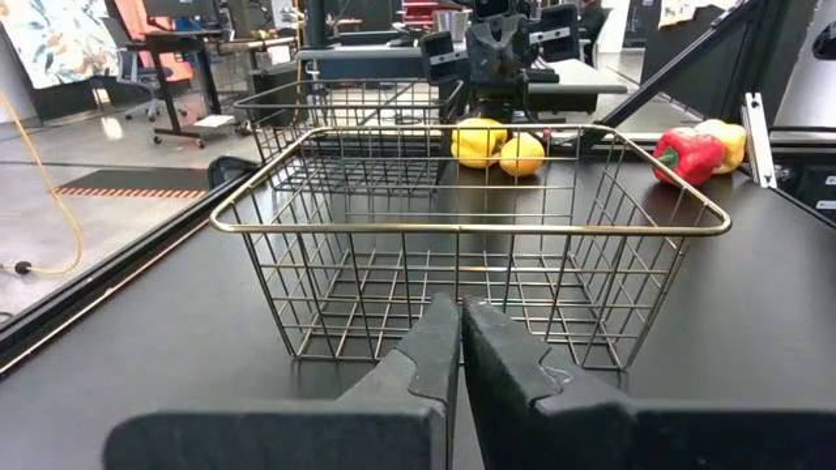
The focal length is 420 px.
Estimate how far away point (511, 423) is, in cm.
6.6
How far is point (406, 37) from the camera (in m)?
1.194
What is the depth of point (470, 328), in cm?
8.8
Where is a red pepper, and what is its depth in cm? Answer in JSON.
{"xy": [689, 150], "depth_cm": 56.0}
